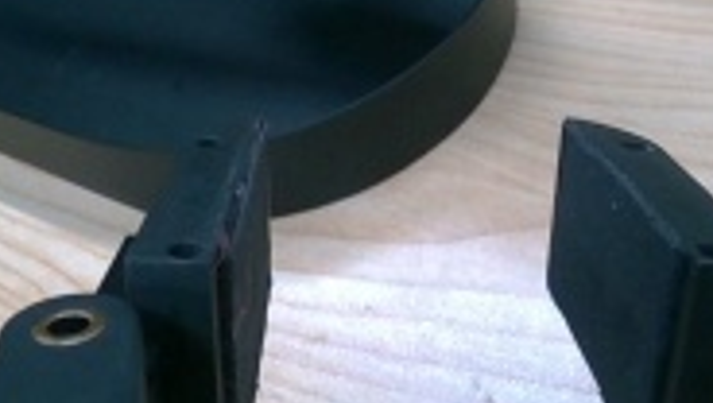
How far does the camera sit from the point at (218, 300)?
About 3.0 inches
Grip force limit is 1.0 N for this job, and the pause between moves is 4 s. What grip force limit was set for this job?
1.0 N
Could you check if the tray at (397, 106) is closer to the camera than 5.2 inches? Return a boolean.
False
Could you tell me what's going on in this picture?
Two dark gripper jaws reach in from the bottom of the view, held apart with nothing between them. Behind them, a dark, shallow container with a curved rim sits on a pale surface with a wood-like grain.
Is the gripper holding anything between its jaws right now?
No, the space between the jaws is empty.
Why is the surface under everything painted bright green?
It isn't green; it's a pale, light-wood colour with visible grain.
